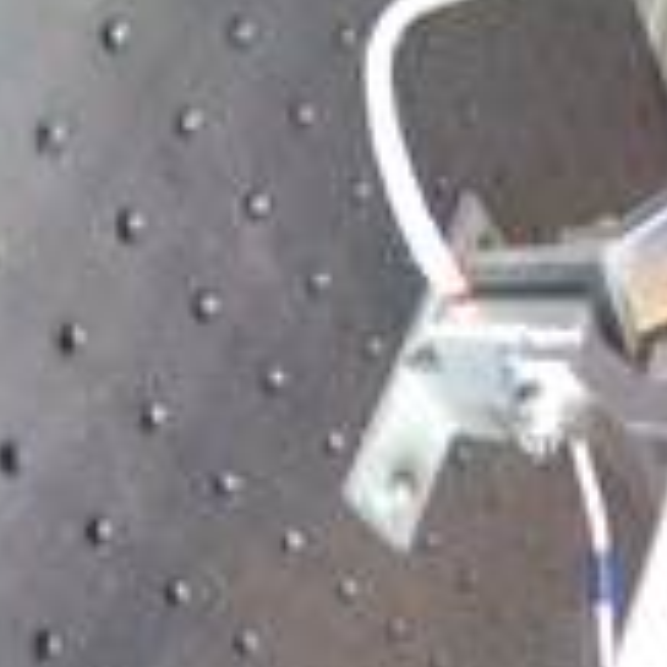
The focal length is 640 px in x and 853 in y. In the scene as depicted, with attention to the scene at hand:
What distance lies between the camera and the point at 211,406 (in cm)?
15.9

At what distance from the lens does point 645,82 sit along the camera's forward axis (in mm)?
298

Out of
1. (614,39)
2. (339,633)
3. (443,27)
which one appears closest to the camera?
(339,633)

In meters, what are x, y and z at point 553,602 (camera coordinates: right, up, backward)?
(0.093, -0.086, -0.253)

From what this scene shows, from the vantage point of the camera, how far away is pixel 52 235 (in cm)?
13.4

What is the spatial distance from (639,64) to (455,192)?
158 millimetres

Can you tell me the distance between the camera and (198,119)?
6.01 inches

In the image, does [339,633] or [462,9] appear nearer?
[339,633]

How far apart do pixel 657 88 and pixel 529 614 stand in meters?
0.22

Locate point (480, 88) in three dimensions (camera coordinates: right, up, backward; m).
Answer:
(0.052, 0.065, -0.218)

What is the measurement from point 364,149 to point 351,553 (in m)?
0.09

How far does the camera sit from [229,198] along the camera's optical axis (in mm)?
160

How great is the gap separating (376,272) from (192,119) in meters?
0.07

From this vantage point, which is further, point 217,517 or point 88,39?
point 217,517

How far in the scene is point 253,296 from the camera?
0.543ft

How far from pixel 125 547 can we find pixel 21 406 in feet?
0.12

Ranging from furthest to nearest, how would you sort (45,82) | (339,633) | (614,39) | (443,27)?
1. (614,39)
2. (443,27)
3. (339,633)
4. (45,82)

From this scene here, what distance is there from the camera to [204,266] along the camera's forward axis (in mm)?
157

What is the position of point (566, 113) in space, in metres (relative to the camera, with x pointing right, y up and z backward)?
(0.097, 0.069, -0.251)

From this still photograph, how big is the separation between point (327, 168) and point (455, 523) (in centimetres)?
10.1

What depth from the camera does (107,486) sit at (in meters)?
0.14

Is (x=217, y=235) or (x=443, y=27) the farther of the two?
(x=443, y=27)

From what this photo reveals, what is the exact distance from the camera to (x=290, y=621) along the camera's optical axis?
0.571 feet
